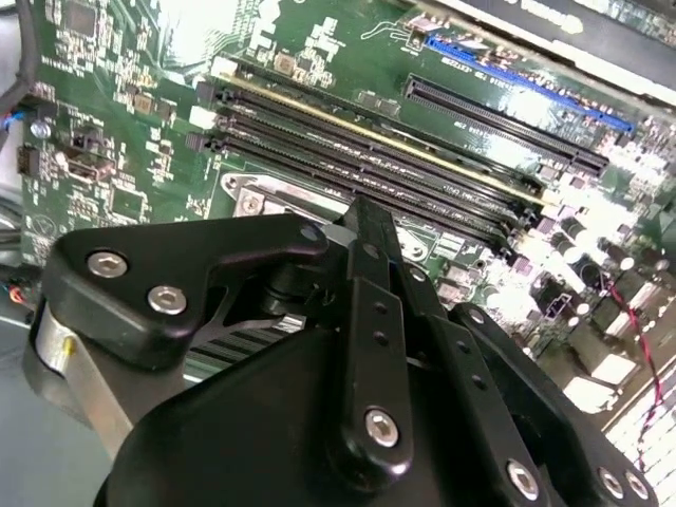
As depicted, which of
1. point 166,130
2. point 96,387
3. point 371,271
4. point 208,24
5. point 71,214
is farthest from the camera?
point 71,214

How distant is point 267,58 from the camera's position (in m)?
0.170

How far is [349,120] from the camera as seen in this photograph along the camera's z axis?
0.582 feet

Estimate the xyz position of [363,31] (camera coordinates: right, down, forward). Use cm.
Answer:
(1.1, -8.6, 16.3)

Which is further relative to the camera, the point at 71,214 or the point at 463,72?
the point at 71,214

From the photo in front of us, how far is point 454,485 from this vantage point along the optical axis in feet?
0.227

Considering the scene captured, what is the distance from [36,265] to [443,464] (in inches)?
9.33

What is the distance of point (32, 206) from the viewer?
0.679ft

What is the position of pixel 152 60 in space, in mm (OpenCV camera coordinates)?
(-77, -79, 173)

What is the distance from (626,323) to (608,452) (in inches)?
5.51

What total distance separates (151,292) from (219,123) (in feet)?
0.371

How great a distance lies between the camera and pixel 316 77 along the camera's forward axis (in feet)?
0.564

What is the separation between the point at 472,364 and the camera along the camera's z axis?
0.090 meters

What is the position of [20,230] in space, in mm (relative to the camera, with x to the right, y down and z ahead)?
(-174, -11, 227)

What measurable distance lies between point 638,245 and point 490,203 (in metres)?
0.078

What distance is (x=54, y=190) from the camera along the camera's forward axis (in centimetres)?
20.2

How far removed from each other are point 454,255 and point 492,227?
0.89 inches

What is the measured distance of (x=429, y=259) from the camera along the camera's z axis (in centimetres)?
20.8

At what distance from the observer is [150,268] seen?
7.8 centimetres

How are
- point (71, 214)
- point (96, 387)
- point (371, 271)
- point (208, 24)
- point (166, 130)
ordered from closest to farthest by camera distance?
point (96, 387), point (371, 271), point (208, 24), point (166, 130), point (71, 214)

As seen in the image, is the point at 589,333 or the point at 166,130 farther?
the point at 589,333

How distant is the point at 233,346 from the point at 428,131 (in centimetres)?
15.5
